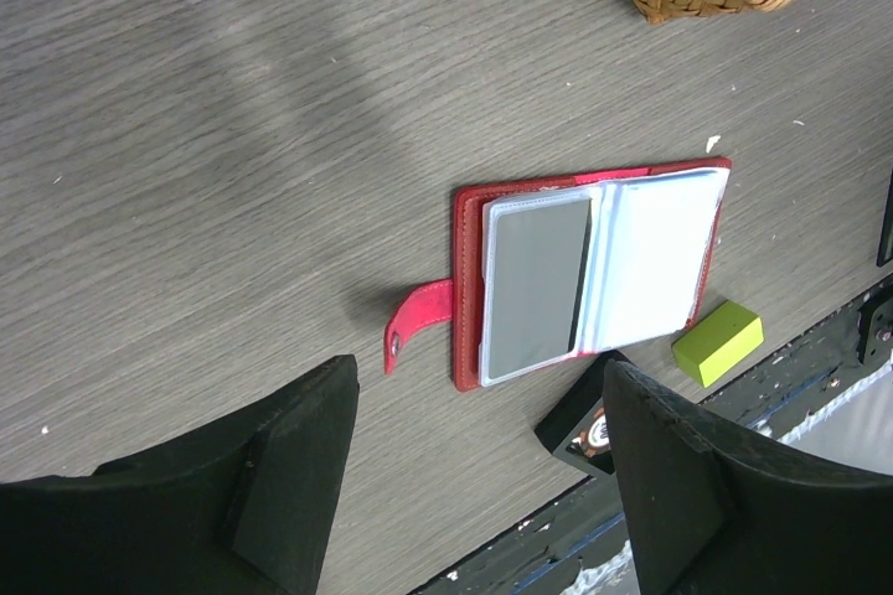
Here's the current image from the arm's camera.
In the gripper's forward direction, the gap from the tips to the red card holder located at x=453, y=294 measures 3.0 in.
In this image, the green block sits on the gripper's right.
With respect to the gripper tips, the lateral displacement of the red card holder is 0.5 in to the left.
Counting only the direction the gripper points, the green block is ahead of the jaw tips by 4.3 in.
